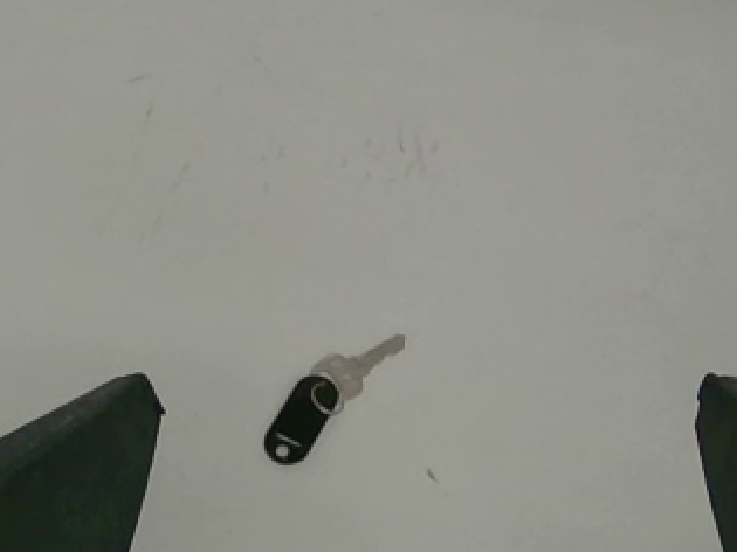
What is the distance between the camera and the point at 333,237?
500 millimetres

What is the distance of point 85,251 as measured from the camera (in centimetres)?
47.8

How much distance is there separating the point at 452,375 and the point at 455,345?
0.058 feet

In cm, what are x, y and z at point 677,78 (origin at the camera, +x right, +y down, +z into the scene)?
(20.7, -13.3, 60.5)

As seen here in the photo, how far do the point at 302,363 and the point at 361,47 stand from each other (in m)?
0.227

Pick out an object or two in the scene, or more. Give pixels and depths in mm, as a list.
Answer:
- separate black-headed key (317, 405): 440 mm

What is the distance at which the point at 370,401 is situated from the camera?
450mm

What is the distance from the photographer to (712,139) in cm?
57.7

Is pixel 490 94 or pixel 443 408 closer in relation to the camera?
pixel 443 408

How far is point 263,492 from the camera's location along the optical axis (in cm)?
41.9

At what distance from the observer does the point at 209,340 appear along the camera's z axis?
1.501 ft

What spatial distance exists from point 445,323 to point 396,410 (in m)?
0.057

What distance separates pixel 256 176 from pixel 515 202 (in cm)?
14.8

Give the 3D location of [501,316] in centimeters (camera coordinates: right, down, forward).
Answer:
(7.1, 2.2, 48.6)

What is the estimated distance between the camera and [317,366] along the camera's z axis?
45.5 cm

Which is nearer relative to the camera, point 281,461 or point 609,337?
point 281,461

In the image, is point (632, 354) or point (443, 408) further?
point (632, 354)

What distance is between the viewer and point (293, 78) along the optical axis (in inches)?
22.09
